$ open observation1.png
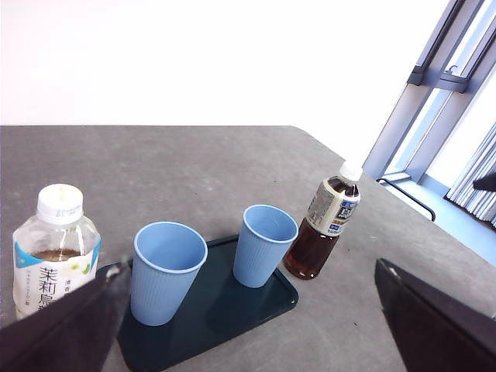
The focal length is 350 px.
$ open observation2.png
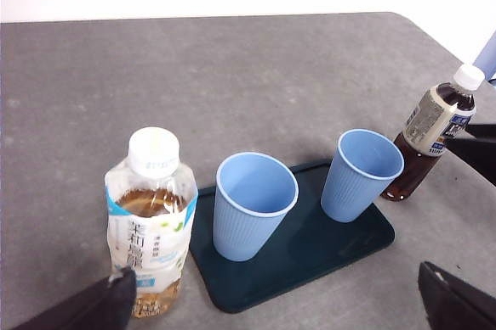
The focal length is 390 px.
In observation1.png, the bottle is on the right.
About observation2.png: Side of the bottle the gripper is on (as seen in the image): right
